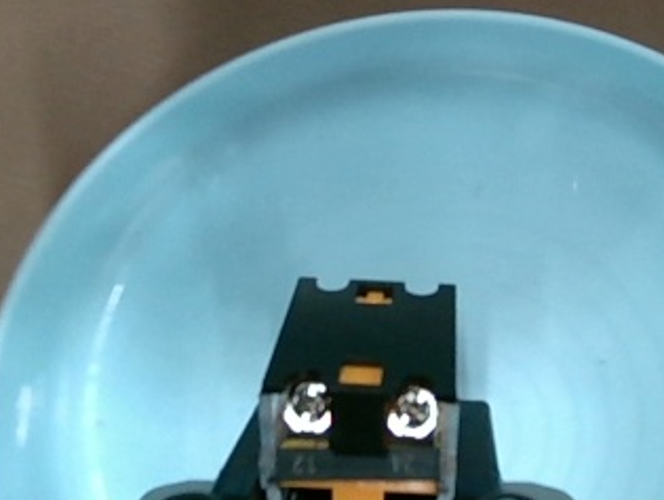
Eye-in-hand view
(1) Which is nearer to the camera, would you say: the spot at pixel [243, 199] or the point located at [365, 380]?
Solution: The point located at [365, 380].
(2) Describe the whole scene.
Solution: A large, round, light blue dish fills most of the view, with a plain brown surface visible behind it at the top. A dark component with orange details and two shiny screws sits at the bottom centre. Grey rounded shapes are partly visible on either side of it at the lower edge.
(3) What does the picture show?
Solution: A black and orange component with two metal screws is seen in front of a round light blue dish on a brown surface.
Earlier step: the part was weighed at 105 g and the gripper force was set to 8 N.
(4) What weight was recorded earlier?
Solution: The recorded weight was 105 g.
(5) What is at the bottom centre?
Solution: It is a black device with orange parts and two shiny metal screws.
